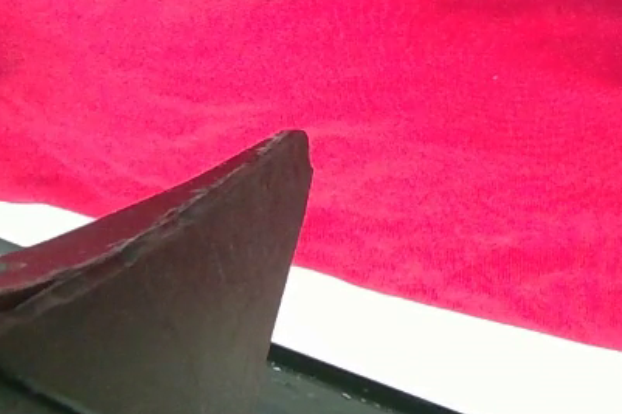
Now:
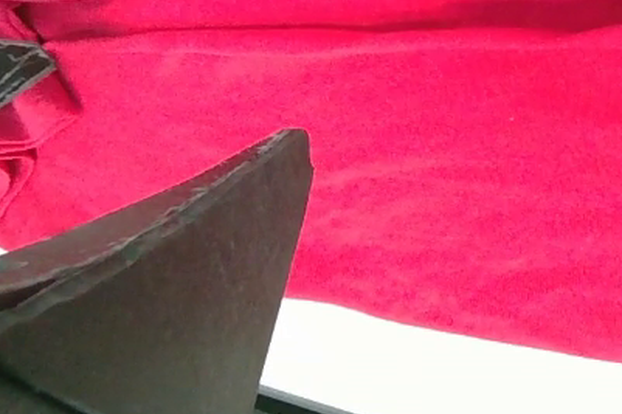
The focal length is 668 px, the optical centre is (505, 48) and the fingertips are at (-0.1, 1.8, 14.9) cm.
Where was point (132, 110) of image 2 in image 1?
[74, 53]
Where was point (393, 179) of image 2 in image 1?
[362, 139]
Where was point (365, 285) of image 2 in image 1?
[340, 252]
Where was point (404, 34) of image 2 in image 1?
out of view
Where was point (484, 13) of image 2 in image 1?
out of view
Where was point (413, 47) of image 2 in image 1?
out of view
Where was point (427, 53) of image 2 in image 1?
out of view
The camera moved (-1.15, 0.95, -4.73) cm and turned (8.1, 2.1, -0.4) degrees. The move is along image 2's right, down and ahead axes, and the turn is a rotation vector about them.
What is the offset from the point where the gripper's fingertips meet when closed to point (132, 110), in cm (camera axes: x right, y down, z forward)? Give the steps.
Same point in image 1: (74, 53)
Lens distortion: small
Without the rotation = (74, 53) rotated by (-8.1, -2.1, 0.4) degrees = (33, 146)
Parallax in x = 33 − 132 = -99 px
Pixels from centre = 33 − 505 = -472 px
Depth = (focal length × move right − pixels from centre × move ahead) ÷ parallax = (668 × (-1.15) − (-472) × (-4.73)) ÷ (-99) = (-768.2 − 2232.56) ÷ (-99) = -3000.76 ÷ (-99) = 30.3 cm
Right of the camera = (x − centre x) × depth ÷ focal length = (132 − 505) × 30.3 ÷ 668 = -16.9 cm
Down from the camera = (y − centre y) × depth ÷ focal length = (110 − 48) × 30.3 ÷ 668 = 2.8 cm
From the fingertips = (right, down, depth) − fingertips = (-16.9, 2.8, 30.3) − (-0.1, 1.8, 14.9) = (-16.8, 1.0, 15.4) cm
Is that point where the fingertips would close? no
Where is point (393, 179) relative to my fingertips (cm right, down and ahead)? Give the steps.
Same point in image 1: (362, 139)
Lens distortion: small
Without the rotation = (362, 139) rotated by (-8.1, -2.1, 0.4) degrees = (330, 238)
Parallax in x = 330 − 393 = -63 px
Pixels from centre = 330 − 505 = -175 px
Depth = (focal length × move right − pixels from centre × move ahead) ÷ parallax = (668 × (-1.15) − (-175) × (-4.73)) ÷ (-63) = (-768.2 − 827.75) ÷ (-63) = -1595.95 ÷ (-63) = 25.3 cm
Right of the camera = (x − centre x) × depth ÷ focal length = (393 − 505) × 25.3 ÷ 668 = -4.2 cm
Down from the camera = (y − centre y) × depth ÷ focal length = (179 − 48) × 25.3 ÷ 668 = 5.0 cm
From the fingertips = (right, down, depth) − fingertips = (-4.2, 5.0, 25.3) − (-0.1, 1.8, 14.9) = (-4.1, 3.2, 10.4) cm
Is that point where the fingertips would close? no
